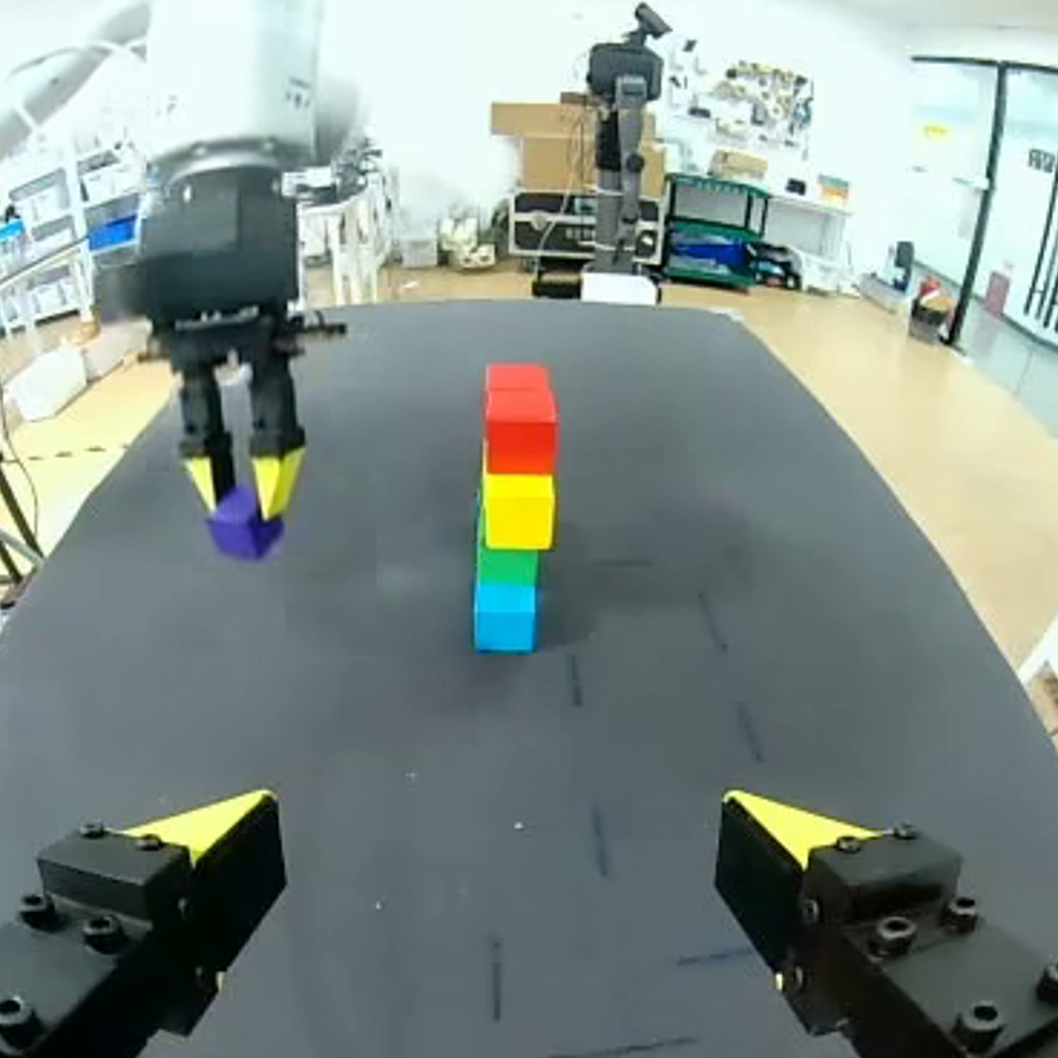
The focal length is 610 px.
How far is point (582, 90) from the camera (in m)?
3.08
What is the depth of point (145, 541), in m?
0.37
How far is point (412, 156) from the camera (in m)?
3.37
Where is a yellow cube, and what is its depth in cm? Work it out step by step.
Location: (518, 501)
Endpoints: (518, 475), (518, 547)
Apparent size = 547 - 475 = 72 px
Actual size ~ 3.2 cm
Distance = focal length * actual size / apparent size = 610 * 3.2 / 72 = 27.1 cm
